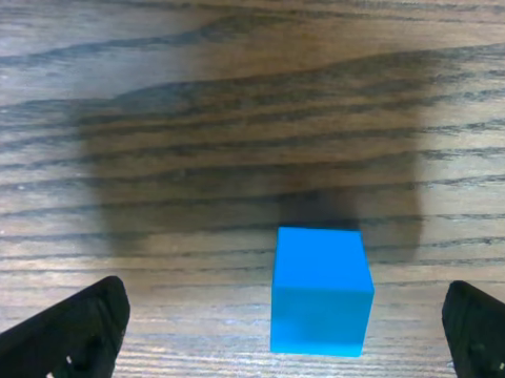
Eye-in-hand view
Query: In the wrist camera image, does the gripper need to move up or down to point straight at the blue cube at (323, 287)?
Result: Up, in its own frame.
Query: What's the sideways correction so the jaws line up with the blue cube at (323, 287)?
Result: It's 1.0 cm right.
